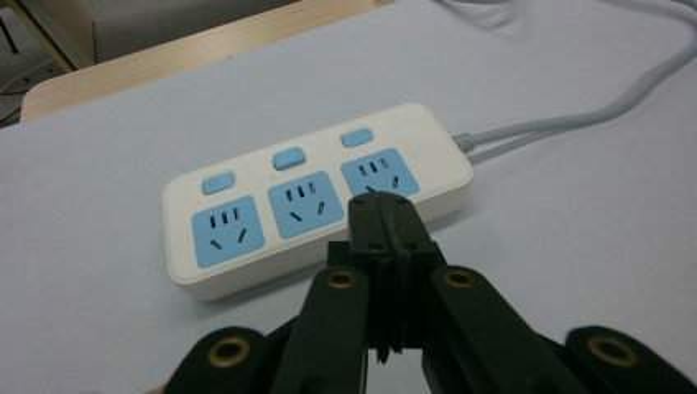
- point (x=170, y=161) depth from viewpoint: 9.9 in.
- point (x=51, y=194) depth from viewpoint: 9.6 in.
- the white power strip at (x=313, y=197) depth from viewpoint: 7.4 in.
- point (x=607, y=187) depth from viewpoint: 8.5 in.
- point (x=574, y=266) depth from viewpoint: 7.5 in.
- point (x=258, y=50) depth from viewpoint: 12.8 in.
